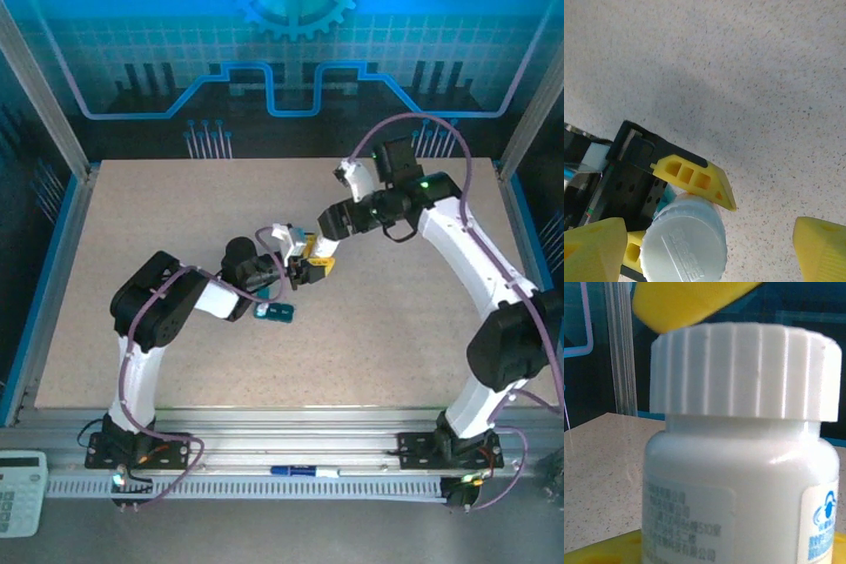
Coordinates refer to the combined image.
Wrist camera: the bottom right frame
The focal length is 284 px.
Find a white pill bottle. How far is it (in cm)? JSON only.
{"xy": [741, 504], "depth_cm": 5.1}
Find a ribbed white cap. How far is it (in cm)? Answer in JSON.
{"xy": [746, 373], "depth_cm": 5.1}
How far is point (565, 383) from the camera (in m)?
0.55
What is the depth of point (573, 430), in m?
0.56
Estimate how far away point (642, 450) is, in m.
0.50
